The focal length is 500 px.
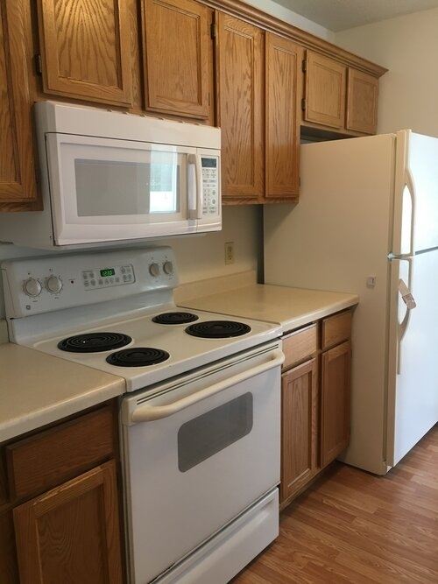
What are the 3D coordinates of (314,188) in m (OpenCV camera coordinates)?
(0.47, -0.51, 2.47)

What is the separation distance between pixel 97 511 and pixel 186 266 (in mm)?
1282

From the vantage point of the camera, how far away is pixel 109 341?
5.46 feet

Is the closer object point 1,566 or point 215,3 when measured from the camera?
point 1,566

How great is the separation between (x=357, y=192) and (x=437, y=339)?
3.16ft

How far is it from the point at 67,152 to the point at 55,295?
1.71 ft

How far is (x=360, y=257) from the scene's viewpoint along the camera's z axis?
2.36 metres

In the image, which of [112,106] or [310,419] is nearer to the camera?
[112,106]

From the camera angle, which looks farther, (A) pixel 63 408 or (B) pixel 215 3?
(B) pixel 215 3

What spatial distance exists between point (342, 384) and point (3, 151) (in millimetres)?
1804

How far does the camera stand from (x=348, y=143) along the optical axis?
7.61 ft

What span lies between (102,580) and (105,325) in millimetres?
857

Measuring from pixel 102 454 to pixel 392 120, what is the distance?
8.78 ft

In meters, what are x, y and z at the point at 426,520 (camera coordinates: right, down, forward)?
(0.89, 0.98, 2.12)

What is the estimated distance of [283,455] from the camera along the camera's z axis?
2.04m

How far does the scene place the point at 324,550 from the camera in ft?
6.45

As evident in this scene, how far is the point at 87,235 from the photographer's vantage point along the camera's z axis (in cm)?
150

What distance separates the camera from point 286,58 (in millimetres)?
2279

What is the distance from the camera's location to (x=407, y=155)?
2.16 meters

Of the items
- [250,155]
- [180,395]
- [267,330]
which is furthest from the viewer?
[250,155]

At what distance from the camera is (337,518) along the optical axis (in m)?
2.15

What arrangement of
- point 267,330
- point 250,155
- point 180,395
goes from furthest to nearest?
point 250,155 → point 267,330 → point 180,395

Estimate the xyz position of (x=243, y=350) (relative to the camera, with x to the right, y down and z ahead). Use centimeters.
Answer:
(9, 20, 173)
